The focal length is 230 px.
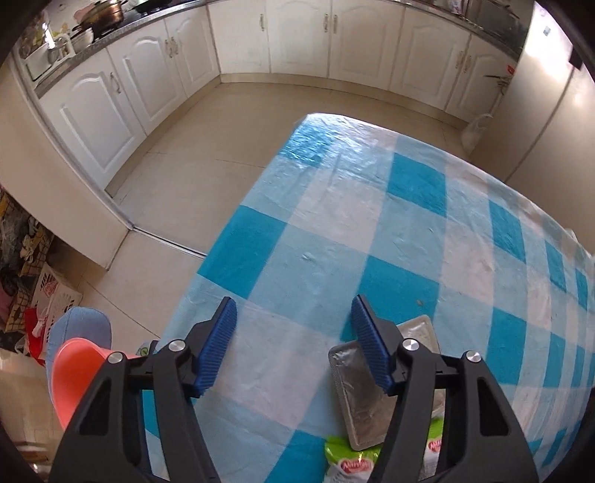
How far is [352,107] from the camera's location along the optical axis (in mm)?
1175

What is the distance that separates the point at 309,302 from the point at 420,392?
3.23 inches

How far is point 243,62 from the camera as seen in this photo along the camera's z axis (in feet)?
4.016

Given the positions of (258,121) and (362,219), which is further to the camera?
(258,121)

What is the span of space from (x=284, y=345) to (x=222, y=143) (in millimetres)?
1150

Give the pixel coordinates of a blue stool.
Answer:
[76, 328]

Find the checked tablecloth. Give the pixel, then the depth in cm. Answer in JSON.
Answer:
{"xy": [371, 223], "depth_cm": 15.1}

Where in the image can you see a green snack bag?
[353, 464]

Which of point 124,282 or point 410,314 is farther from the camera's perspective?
point 124,282

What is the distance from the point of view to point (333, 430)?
0.300 ft

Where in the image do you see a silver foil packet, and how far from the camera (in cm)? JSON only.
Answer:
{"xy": [362, 401], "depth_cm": 9.2}

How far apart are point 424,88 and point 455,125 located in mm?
345

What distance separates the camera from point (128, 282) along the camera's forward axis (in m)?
0.729

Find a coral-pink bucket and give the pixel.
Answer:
(74, 375)

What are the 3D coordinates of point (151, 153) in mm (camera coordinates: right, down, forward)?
(-823, -514, 1056)

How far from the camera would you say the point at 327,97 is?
1.235 m

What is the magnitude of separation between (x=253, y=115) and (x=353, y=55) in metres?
0.734

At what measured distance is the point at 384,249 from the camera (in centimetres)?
14.2

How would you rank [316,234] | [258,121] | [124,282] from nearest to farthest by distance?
[316,234] < [124,282] < [258,121]

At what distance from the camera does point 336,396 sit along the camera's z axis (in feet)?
0.333

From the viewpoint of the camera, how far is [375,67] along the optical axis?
1.022m

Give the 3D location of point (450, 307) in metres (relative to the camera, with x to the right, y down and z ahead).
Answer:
(0.104, 0.043, 0.121)
